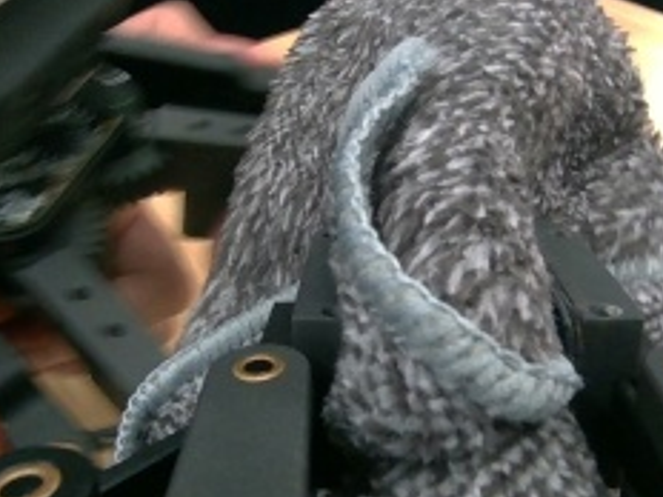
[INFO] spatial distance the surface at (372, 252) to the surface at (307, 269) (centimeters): 1.2
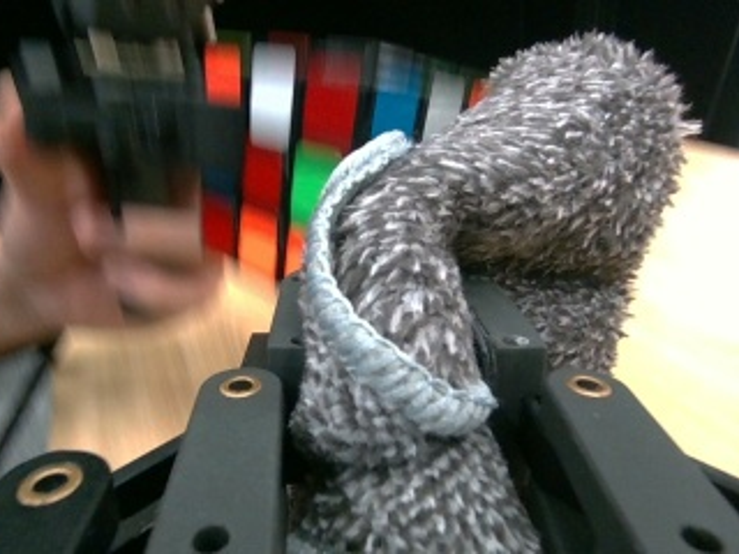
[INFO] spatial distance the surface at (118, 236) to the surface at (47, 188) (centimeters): 3.0
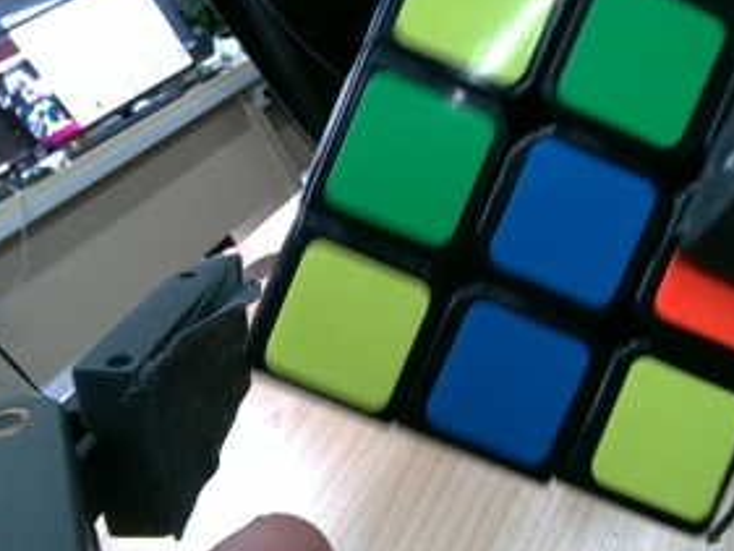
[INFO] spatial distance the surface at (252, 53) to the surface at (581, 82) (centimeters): 159.4
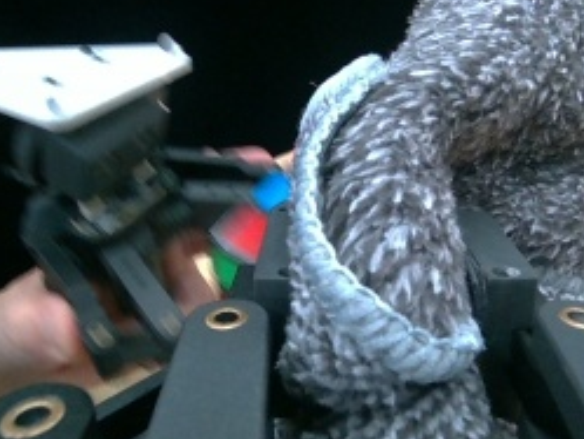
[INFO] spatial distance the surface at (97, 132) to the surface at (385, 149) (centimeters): 13.1
